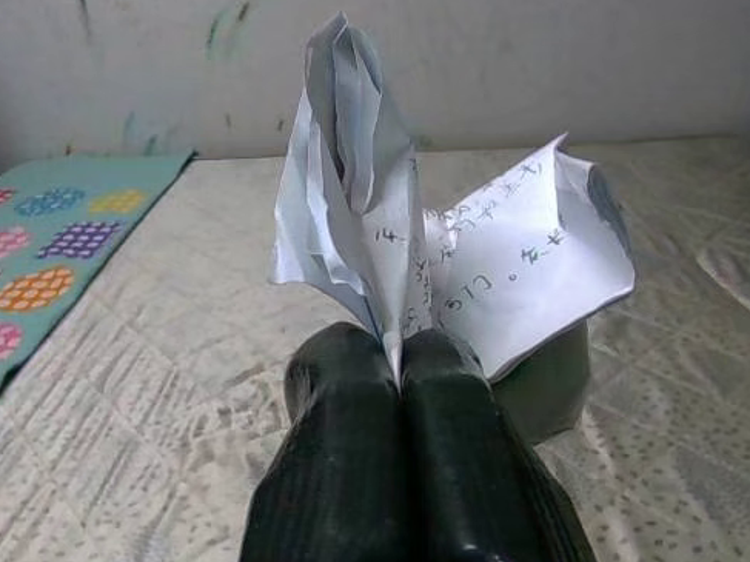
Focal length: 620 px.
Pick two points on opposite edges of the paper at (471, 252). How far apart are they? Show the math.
Physical size ≈ 6.2 cm
Endpoints: (289, 151), (585, 316)
Apparent size = √((585 - 289)² + (316 - 151)²) = 339 px
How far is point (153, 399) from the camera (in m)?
0.726
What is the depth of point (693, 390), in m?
0.679
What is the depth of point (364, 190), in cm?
11.6
